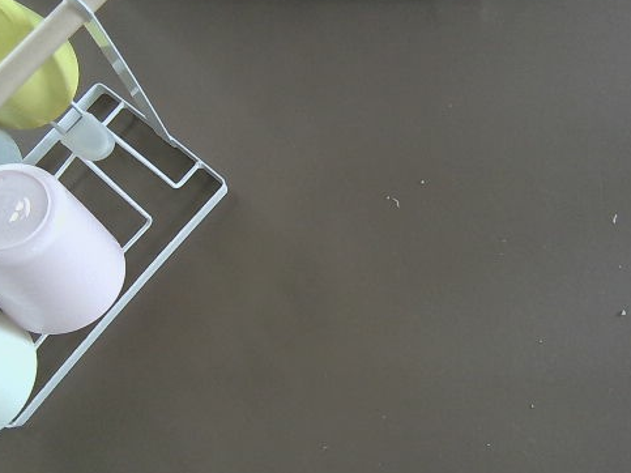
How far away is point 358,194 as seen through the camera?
46.1cm

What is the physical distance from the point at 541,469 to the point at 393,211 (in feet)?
0.685

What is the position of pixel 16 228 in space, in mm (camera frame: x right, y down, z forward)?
(-141, -4, 287)

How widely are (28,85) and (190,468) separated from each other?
264 millimetres

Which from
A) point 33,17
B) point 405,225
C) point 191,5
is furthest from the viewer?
point 191,5

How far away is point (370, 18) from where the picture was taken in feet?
1.634

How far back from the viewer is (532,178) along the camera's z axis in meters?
0.465

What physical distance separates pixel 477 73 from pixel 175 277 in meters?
0.284

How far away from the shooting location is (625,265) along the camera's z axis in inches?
17.67

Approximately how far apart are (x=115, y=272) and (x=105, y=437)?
5.49 inches

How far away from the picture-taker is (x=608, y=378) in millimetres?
428

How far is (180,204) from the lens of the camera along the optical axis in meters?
0.458

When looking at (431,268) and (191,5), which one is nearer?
(431,268)

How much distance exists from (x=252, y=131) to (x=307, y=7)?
0.382 feet

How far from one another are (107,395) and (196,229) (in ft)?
0.437

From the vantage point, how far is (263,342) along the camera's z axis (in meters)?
0.433

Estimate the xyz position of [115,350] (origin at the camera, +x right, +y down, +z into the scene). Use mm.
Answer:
(-142, 81, 431)

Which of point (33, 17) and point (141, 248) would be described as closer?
point (33, 17)

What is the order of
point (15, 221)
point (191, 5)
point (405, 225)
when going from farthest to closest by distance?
1. point (191, 5)
2. point (405, 225)
3. point (15, 221)

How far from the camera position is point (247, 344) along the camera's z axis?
433 mm

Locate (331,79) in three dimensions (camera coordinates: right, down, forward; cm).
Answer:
(1.2, -12.4, 48.5)

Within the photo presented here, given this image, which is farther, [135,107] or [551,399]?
[135,107]

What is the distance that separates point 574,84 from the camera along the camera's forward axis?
48.5 cm
